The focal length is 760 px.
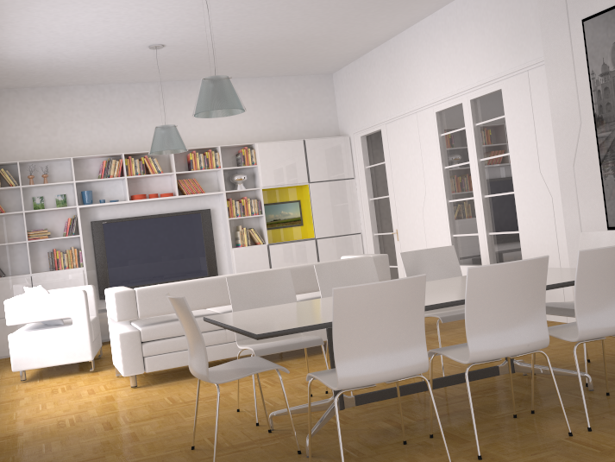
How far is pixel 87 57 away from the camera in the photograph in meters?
9.05

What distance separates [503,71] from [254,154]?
4.31 meters

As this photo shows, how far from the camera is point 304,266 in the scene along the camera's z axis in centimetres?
713

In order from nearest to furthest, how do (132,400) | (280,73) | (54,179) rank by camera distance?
(132,400) < (54,179) < (280,73)

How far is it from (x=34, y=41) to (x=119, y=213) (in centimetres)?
304

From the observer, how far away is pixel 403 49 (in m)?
9.66

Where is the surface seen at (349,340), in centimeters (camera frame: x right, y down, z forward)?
(19, 50, 350)

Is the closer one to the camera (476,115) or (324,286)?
(324,286)

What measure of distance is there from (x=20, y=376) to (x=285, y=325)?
15.5 ft

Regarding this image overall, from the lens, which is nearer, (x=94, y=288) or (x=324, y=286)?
(x=324, y=286)

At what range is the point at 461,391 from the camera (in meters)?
5.09

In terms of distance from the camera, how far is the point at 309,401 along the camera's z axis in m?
3.87

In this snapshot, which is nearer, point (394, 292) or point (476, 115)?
point (394, 292)

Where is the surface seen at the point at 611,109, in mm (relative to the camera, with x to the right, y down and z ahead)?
(2469, -986, 6162)

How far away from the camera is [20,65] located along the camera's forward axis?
29.7 feet

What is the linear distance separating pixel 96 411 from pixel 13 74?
209 inches

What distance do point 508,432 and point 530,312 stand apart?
0.71 meters

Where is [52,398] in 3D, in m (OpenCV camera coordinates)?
(-2.20, 1.44, 6.63)

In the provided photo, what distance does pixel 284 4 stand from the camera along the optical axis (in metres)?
7.85

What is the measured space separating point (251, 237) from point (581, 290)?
24.6 feet

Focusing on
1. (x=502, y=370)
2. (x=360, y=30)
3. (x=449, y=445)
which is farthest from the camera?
(x=360, y=30)

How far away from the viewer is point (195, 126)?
11084mm

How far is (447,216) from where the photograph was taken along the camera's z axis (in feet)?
29.9
